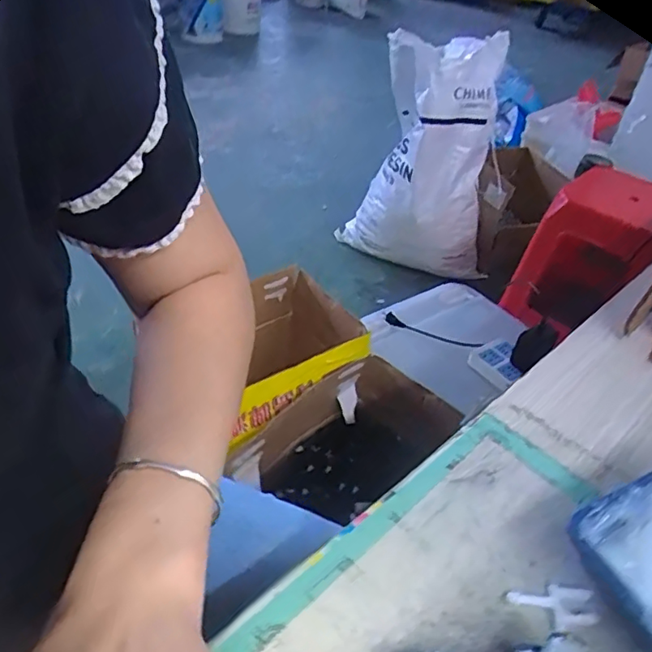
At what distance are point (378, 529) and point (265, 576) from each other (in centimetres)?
10.2

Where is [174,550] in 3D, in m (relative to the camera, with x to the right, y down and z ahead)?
(-0.060, 0.089, 0.222)

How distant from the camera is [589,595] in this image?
282 millimetres

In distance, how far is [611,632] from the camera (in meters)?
0.273

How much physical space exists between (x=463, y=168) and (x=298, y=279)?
0.796 meters

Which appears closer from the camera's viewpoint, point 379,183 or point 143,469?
point 143,469

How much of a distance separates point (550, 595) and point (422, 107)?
4.343ft

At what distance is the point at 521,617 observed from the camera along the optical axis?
278mm

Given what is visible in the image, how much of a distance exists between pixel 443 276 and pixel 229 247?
137.1cm

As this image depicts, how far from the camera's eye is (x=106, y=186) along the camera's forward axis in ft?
0.768

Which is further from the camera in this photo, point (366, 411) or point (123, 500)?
point (366, 411)

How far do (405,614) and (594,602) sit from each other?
0.097 m

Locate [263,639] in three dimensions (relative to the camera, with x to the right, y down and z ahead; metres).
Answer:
(-0.029, 0.146, 0.260)

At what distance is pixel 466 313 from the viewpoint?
1.163 meters

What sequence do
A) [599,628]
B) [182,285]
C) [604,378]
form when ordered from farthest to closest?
[604,378] > [182,285] > [599,628]

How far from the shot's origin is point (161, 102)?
0.765ft

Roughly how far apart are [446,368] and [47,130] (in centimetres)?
91.5

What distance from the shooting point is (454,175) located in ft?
5.127

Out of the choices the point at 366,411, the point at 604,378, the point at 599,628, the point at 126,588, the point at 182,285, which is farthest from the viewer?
the point at 366,411

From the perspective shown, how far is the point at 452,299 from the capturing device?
3.932ft

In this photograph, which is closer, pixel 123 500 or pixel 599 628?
pixel 123 500

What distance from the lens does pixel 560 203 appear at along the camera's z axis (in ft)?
3.953

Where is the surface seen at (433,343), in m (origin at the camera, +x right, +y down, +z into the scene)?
(0.204, 0.033, 1.058)
